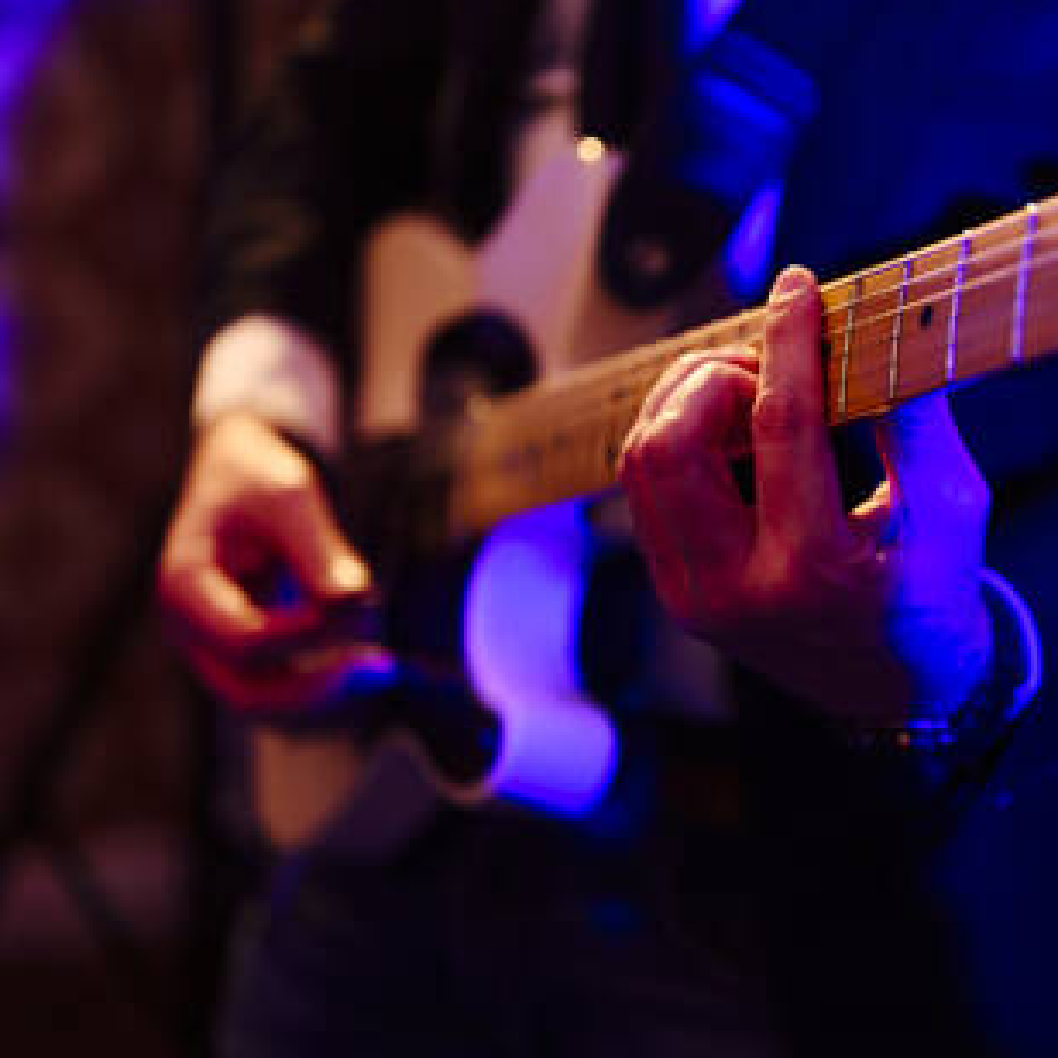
Measured in 3D, the distance from the electric guitar seen at [891, 341] to the white shirt cuff seen at [269, 379] is 500 mm.
Measured in 3D, the distance from the spot at pixel [778, 571] to the spot at pixel [997, 8] is 258 mm.
Measured in 3D, the distance from the spot at pixel [530, 877] to the spot at pixel [479, 647] is 113 mm.
Comparing the white shirt cuff seen at [269, 379] and the electric guitar seen at [891, 341], the more distant object is the white shirt cuff.
The picture puts the spot at pixel [778, 571] at a depth of 738 mm.
The depth at the spot at pixel [479, 647] is 965 mm.
Seen from the camera, the spot at pixel [530, 877] lies at a depth of 987 mm.
Looking through the camera, the spot at pixel [997, 8] is about 843 mm away.
